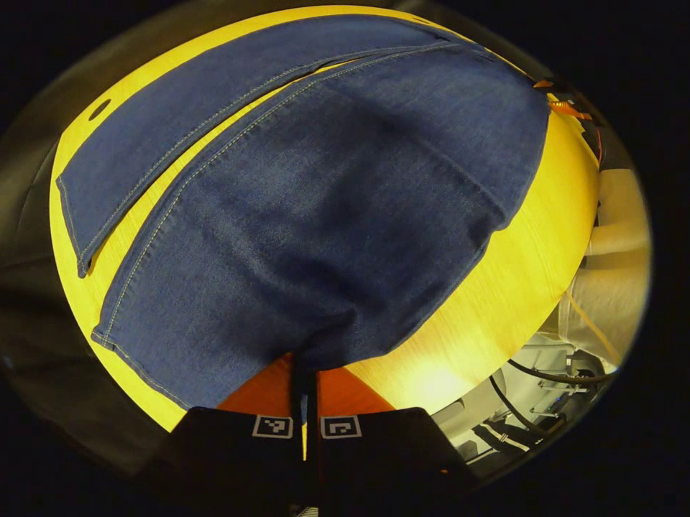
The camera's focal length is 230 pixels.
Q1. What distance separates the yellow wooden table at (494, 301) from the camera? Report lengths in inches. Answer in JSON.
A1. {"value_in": 5.3}

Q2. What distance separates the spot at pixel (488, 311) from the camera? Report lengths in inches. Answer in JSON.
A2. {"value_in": 5.3}

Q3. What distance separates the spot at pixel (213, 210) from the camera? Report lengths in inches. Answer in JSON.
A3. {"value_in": 4.9}

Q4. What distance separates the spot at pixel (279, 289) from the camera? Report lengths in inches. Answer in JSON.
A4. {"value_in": 4.9}

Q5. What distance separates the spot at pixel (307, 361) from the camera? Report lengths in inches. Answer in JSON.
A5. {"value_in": 4.7}

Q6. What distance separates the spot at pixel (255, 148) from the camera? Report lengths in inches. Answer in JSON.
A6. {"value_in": 4.9}

